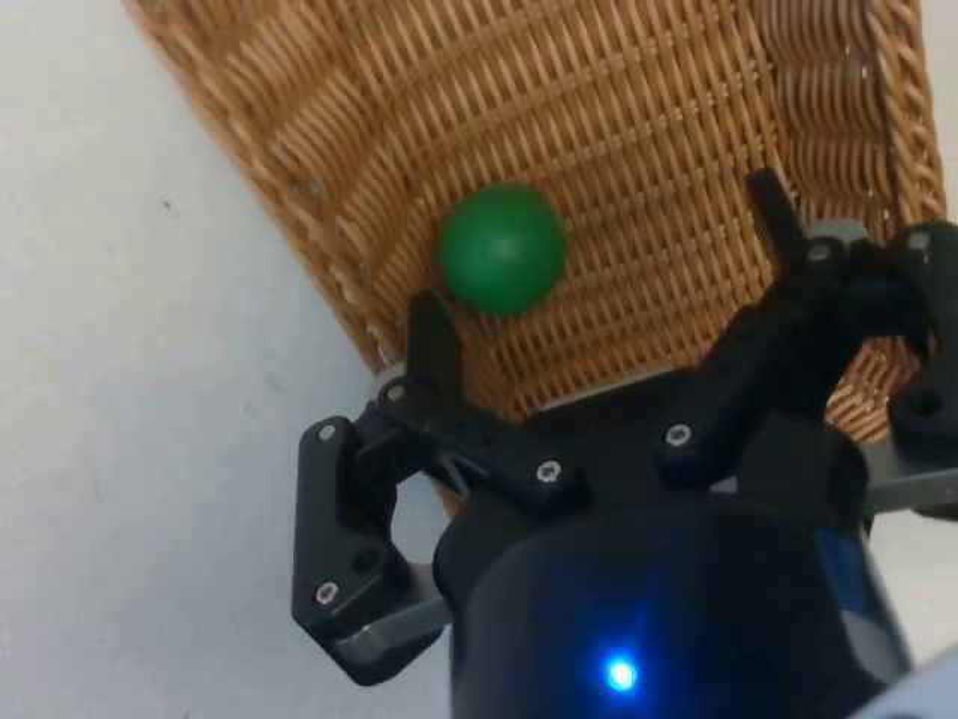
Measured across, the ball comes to 4.5 centimetres.
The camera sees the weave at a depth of 32.1 centimetres.
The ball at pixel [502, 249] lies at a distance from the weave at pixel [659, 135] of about 7.0 centimetres.
